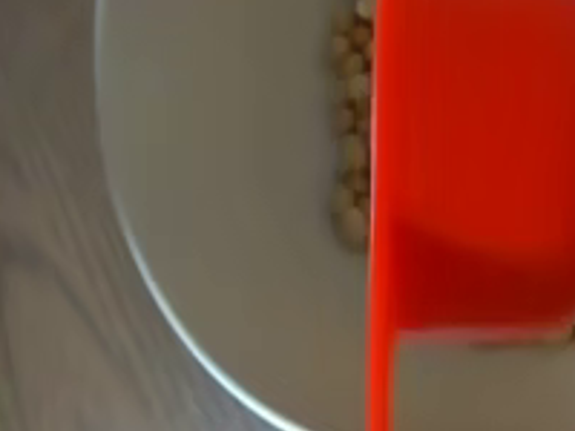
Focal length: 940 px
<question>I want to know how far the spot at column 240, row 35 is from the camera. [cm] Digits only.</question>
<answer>20.7</answer>
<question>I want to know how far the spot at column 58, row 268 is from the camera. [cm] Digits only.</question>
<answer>40.1</answer>
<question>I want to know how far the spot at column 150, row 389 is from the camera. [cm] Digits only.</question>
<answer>35.5</answer>
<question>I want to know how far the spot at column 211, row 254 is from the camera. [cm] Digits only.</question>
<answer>19.9</answer>
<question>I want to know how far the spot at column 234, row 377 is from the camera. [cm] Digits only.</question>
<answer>18.2</answer>
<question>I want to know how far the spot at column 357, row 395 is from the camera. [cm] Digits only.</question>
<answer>18.7</answer>
